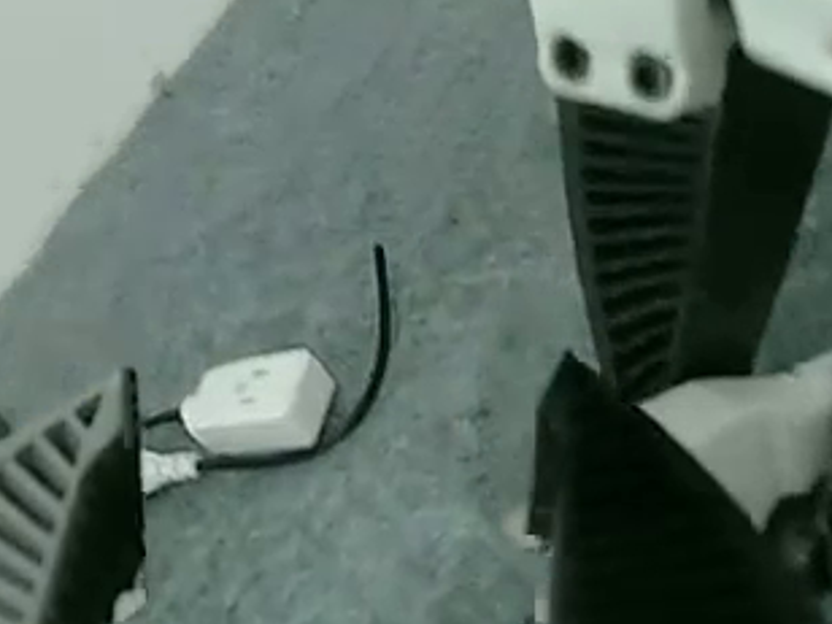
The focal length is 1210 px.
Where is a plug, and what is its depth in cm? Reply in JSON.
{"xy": [260, 403], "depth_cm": 42.0}
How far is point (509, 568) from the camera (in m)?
0.343
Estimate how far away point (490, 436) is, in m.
0.381
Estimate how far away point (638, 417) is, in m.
0.112
